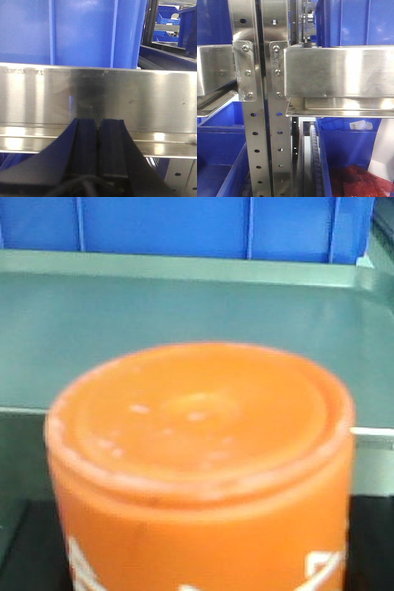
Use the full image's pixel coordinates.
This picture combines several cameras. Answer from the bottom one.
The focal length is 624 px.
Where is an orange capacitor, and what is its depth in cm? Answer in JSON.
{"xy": [202, 479], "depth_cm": 7.5}
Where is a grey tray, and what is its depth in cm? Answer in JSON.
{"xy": [141, 333], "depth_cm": 41.6}
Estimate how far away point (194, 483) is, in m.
0.074
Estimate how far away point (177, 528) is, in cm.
7.4
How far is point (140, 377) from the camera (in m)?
0.097
